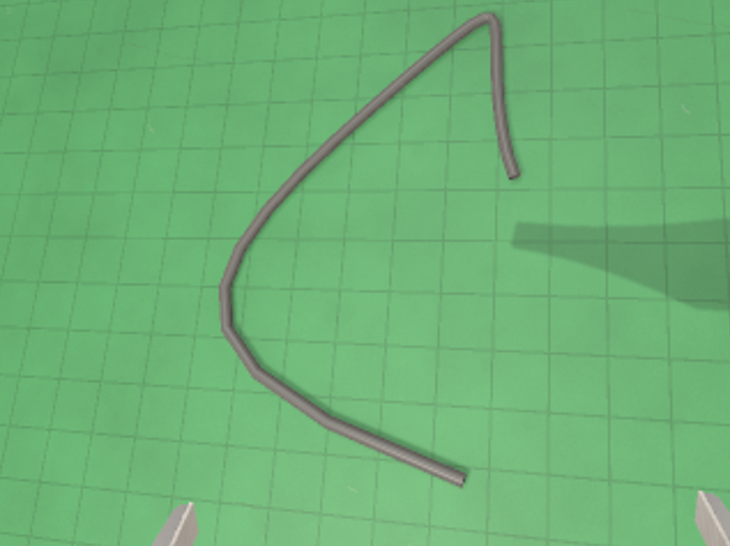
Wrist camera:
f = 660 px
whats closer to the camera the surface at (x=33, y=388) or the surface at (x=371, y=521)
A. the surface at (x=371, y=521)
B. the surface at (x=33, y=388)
A
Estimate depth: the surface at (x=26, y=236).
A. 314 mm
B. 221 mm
A
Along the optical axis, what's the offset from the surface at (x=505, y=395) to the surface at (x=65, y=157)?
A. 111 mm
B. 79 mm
B
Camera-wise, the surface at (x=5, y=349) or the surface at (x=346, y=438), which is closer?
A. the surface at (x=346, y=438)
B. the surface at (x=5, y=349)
A
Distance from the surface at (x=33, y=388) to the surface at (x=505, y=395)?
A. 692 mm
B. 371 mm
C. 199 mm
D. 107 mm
C
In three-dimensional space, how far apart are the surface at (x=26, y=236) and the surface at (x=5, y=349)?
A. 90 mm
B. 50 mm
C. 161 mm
B
